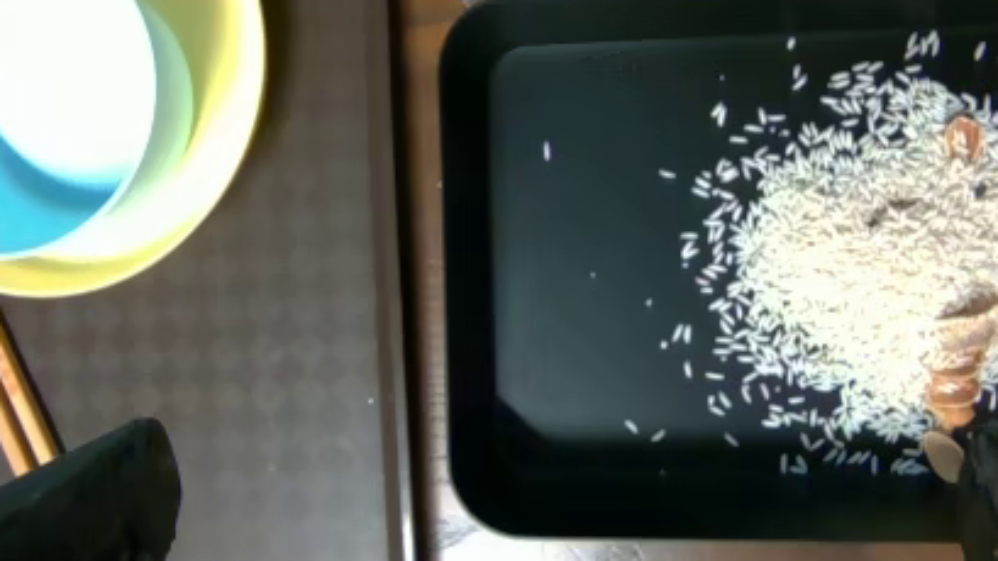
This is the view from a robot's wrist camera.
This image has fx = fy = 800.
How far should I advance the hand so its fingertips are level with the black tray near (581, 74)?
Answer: 232 mm.
